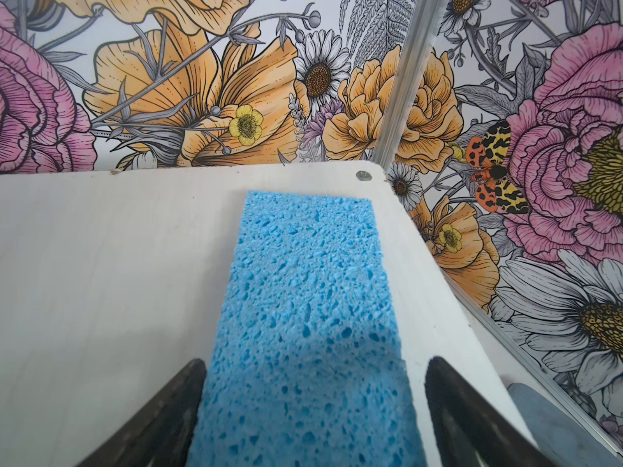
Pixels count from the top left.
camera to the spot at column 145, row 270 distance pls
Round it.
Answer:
5 inches
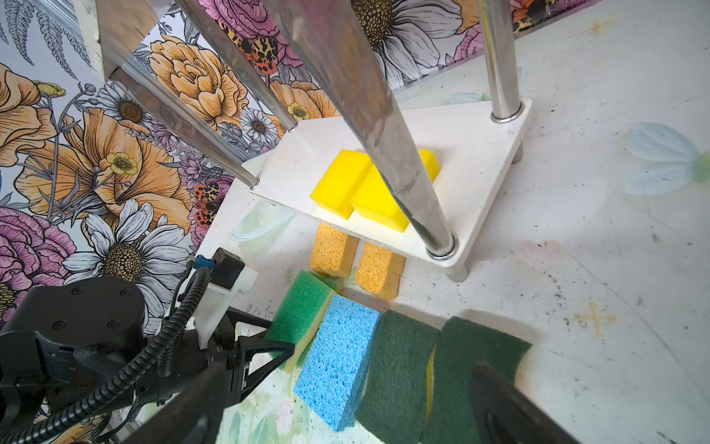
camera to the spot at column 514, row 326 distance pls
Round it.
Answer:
9 inches
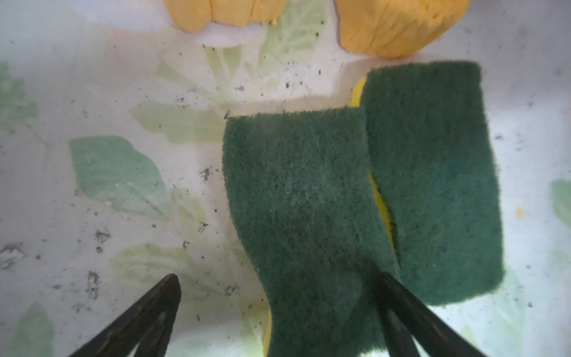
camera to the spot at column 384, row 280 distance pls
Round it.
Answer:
3 inches
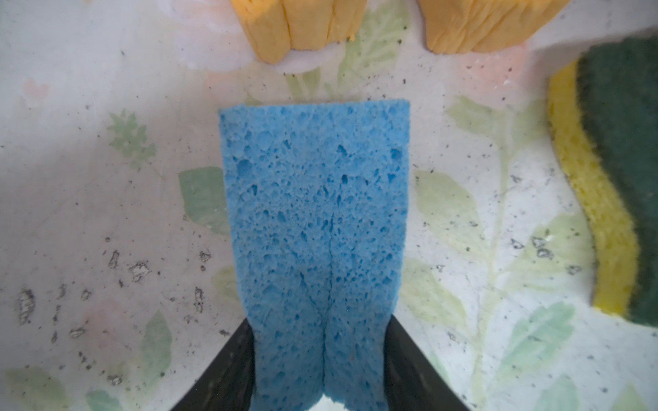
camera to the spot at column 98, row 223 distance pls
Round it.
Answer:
5 inches
